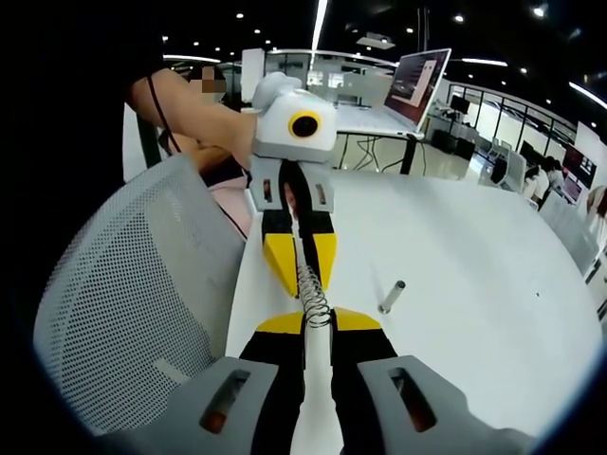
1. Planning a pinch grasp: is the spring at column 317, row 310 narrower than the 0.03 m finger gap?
Yep.
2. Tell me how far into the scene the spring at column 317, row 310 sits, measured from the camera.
0.123 m.
